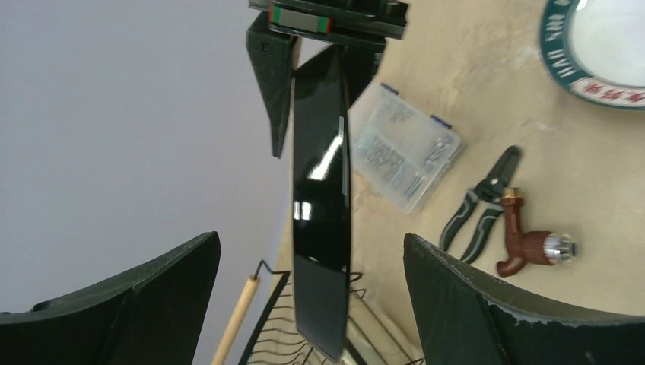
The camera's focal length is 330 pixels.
> With the picture turned half a revolution, where would the gripper lie relative to the wooden handle near [252, 285], right or left?
Left.
> Is more or less of the plate near [592, 30] found on the photo's left half than on its right half?
Less.
> Turning the camera which way, left or right, would succeed in moving the plate near [592, 30] toward the centre of the frame?
Right.
